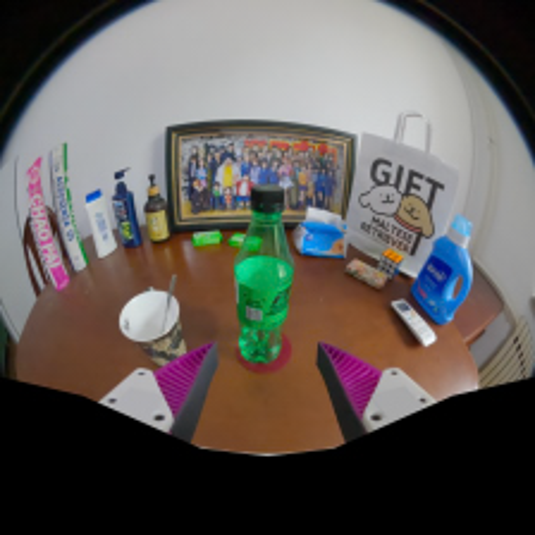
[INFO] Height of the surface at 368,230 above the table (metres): 0.075
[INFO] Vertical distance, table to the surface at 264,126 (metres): 0.336
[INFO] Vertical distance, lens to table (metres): 0.295
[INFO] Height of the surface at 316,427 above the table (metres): 0.000
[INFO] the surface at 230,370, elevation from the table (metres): 0.000
